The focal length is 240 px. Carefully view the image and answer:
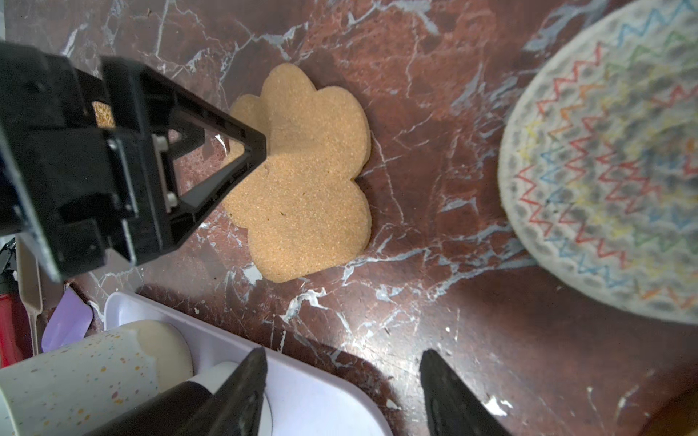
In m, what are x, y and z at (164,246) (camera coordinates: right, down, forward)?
(-0.069, 0.010, 0.097)

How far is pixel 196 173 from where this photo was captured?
0.666 feet

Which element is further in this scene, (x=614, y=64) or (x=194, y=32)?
(x=194, y=32)

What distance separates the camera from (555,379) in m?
0.107

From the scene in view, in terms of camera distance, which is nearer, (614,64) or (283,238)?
(614,64)

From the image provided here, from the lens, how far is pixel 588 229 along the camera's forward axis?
0.095 metres

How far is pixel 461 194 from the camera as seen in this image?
4.66 inches

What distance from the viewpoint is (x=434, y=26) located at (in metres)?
0.119

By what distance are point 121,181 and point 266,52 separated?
12.5 centimetres

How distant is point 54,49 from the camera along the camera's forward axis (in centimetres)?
30.7

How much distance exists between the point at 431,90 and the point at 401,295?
3.93 inches

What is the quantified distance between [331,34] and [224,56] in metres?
0.090

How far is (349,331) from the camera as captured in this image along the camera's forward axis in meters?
0.150

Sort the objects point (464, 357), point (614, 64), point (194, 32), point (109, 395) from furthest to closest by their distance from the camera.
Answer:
1. point (194, 32)
2. point (109, 395)
3. point (464, 357)
4. point (614, 64)

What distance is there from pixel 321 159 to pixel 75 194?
10.2 centimetres

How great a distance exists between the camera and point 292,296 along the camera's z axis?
167mm

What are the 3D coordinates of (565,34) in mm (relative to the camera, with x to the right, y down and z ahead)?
(90, -69, 99)

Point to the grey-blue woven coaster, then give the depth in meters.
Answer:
[611,169], 0.091 meters
